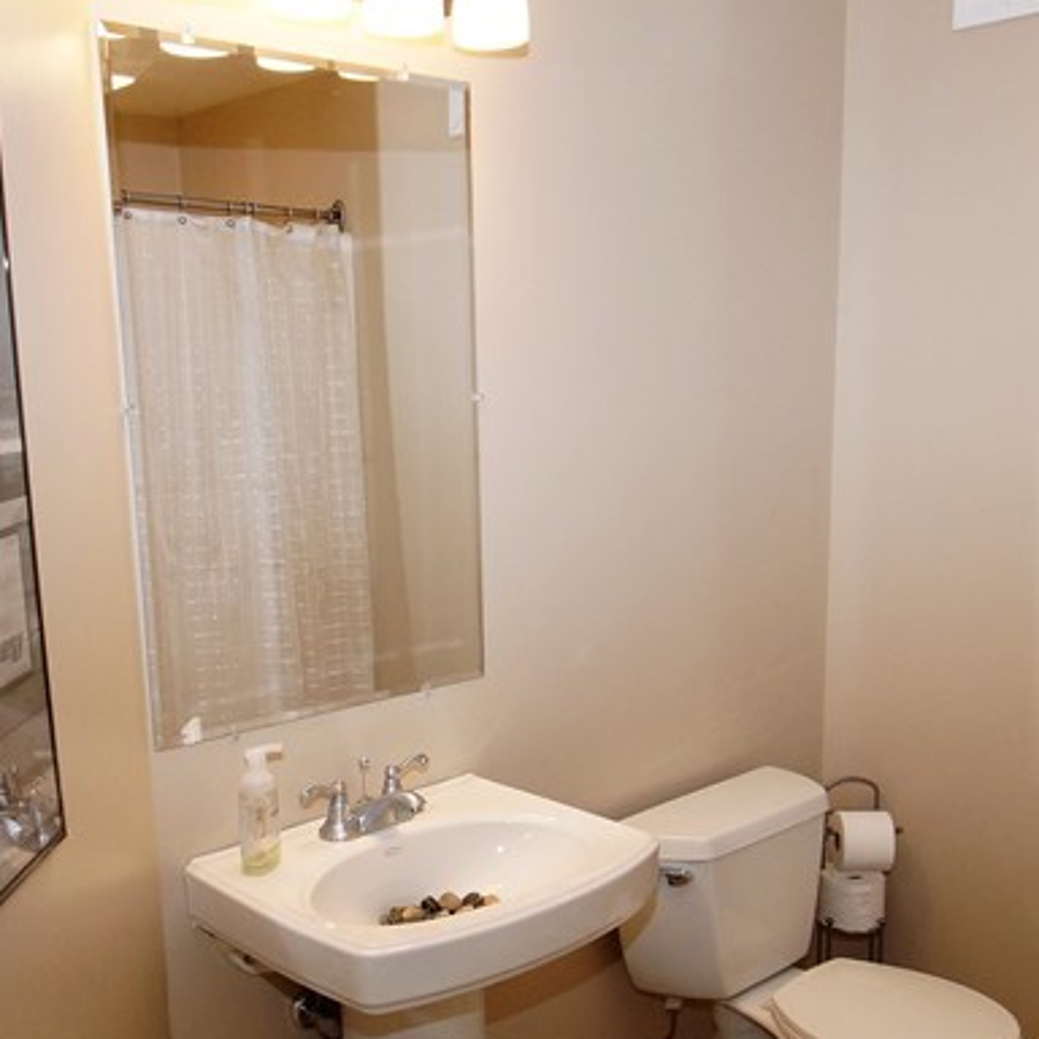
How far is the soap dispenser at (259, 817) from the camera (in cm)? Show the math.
Endpoints: (260, 745), (258, 875)
True span ≈ 17.8 cm
Span in the image = √((260 - 258)² + (875 - 745)²) = 130 px
Focal length ≈ 1220 px
Distance = focal length · true span / span in the image = 1220 · 17.8 / 130 = 167.0 cm
